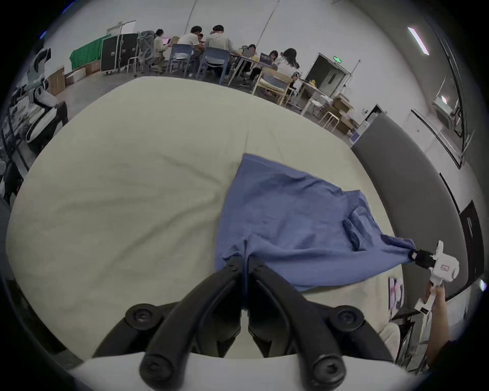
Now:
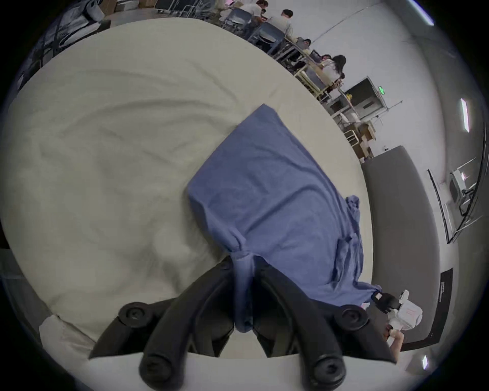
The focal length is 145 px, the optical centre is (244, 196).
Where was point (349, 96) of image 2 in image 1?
[312, 82]
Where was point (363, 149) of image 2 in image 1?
[345, 122]
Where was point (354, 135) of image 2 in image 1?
[332, 116]
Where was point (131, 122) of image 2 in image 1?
[145, 255]
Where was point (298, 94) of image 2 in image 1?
[267, 119]
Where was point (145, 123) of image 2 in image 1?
[156, 251]
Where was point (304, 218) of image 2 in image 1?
[310, 266]
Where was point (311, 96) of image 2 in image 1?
[279, 109]
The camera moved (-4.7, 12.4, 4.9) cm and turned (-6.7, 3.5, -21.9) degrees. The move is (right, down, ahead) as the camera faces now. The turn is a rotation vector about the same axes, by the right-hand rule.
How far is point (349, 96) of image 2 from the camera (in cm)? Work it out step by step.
Match in image 1: (312, 82)
Lens distortion: too large to triangulate
Estimated depth ~ 199.1 cm
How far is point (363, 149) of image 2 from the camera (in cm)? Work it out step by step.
Match in image 1: (345, 122)
Lens distortion: too large to triangulate
Estimated depth ~ 379.8 cm
